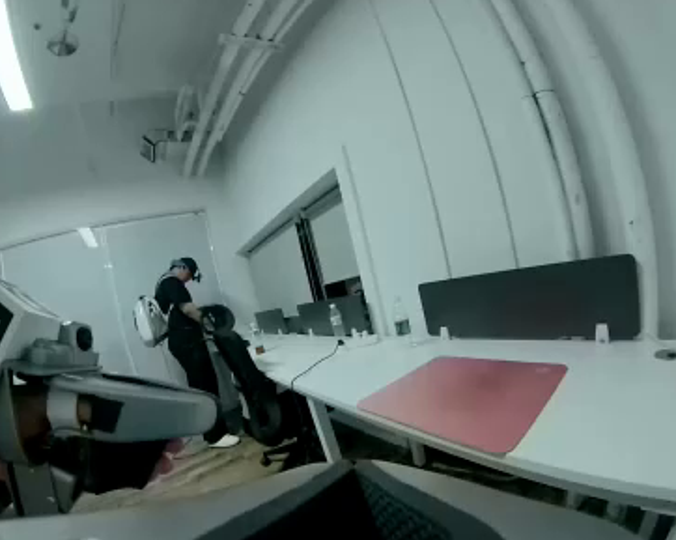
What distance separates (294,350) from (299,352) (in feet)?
0.396

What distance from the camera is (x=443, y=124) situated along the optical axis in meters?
1.100

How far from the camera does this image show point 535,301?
789 millimetres

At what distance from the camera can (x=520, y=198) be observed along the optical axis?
0.905 meters

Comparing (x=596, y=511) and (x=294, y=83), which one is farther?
(x=294, y=83)

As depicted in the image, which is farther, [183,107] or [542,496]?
[183,107]

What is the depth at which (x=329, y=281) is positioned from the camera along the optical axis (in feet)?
7.335

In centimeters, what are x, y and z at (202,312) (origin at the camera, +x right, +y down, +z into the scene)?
(-71.1, 20.6, 140.4)

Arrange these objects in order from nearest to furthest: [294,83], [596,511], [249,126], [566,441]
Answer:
[566,441] < [596,511] < [294,83] < [249,126]

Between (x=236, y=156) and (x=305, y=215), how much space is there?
50.35 inches

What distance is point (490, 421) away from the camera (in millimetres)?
460

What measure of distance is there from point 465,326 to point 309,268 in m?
1.545

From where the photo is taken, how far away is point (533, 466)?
312mm

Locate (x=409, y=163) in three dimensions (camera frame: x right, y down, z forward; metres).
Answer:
(0.320, -0.494, 1.266)

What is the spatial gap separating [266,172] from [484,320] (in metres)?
2.122

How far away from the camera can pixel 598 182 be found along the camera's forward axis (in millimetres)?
681

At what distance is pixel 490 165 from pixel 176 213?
3.183 metres

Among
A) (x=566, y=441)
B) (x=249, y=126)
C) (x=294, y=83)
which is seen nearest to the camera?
(x=566, y=441)

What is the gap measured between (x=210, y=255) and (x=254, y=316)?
35.38 inches

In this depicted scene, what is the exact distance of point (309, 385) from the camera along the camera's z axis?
3.155 feet

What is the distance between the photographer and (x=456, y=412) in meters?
0.534

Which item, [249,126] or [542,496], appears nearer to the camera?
[542,496]

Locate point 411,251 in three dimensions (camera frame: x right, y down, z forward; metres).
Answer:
(0.347, -0.094, 1.323)
